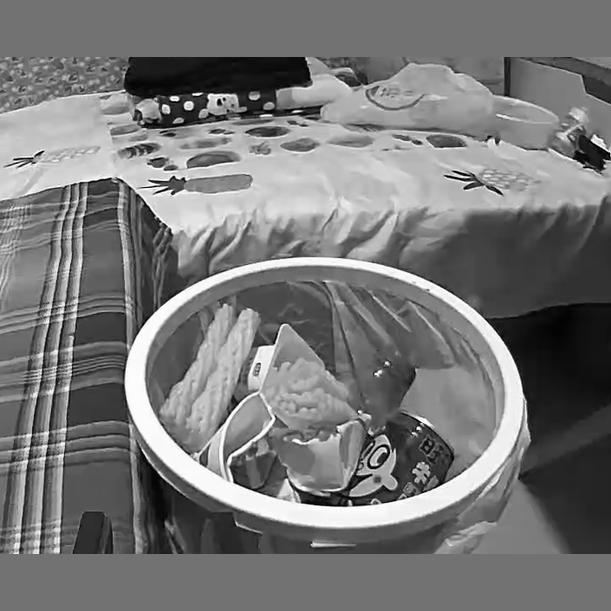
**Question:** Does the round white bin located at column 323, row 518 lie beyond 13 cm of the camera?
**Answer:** Yes.

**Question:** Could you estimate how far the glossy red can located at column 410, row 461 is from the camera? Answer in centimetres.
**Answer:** 30.4

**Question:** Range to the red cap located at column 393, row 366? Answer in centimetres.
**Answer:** 39.6

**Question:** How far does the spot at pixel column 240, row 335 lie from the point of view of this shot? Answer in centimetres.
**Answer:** 36.1

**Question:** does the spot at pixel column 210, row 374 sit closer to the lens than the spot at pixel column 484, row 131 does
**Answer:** Yes.

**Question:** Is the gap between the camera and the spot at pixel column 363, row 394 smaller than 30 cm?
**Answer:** No.

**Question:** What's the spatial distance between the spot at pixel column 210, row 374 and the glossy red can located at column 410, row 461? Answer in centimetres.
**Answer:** 13.7

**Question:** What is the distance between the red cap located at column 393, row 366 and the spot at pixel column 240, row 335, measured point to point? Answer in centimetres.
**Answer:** 11.8

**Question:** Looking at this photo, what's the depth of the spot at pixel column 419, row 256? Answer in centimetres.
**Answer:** 75.1

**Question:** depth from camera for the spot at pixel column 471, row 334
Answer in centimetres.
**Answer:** 35.3

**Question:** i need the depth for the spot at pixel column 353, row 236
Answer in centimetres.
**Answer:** 72.4

